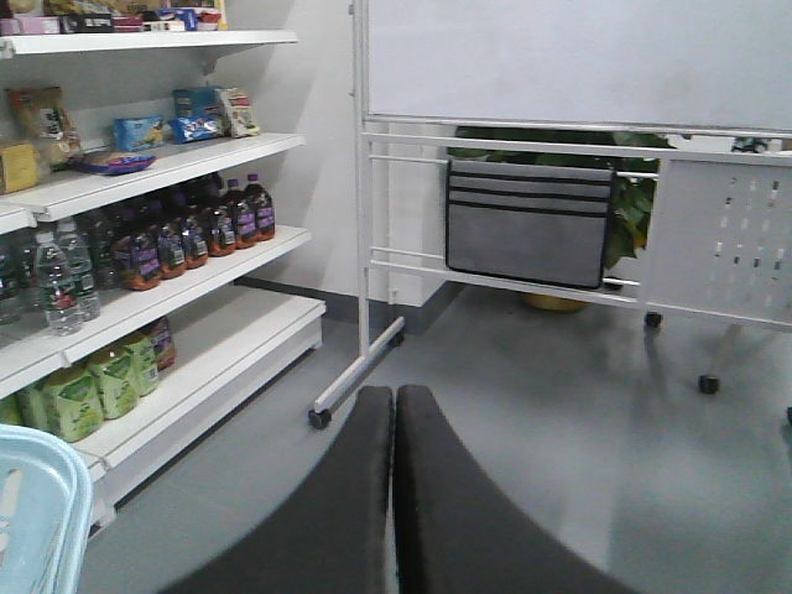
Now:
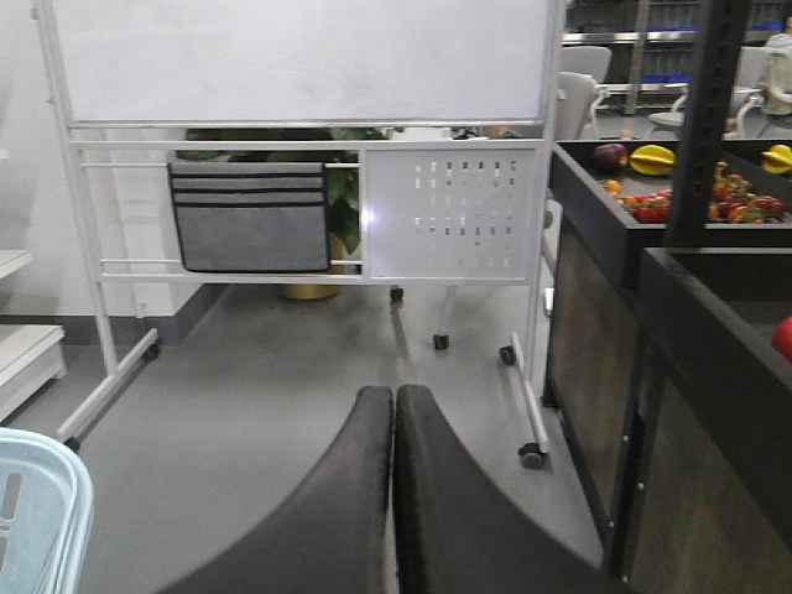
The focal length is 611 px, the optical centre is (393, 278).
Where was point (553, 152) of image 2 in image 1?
out of view
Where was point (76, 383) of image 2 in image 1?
[328, 355]
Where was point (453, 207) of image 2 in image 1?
[770, 235]
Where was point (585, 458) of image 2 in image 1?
out of view
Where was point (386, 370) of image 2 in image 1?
[639, 405]
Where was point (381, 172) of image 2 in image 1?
[685, 186]
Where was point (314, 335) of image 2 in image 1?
[557, 351]
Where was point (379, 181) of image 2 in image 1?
[680, 196]
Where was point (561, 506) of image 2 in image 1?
out of view
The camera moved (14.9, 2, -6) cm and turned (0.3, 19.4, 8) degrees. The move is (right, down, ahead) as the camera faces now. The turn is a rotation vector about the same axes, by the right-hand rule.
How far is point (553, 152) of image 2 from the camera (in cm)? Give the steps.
In image 1: out of view, so can't triangulate
Depth by eye ≈ 146.0 cm
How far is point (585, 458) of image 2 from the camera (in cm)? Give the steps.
In image 1: out of view, so can't triangulate
Depth by eye ≈ 133.5 cm
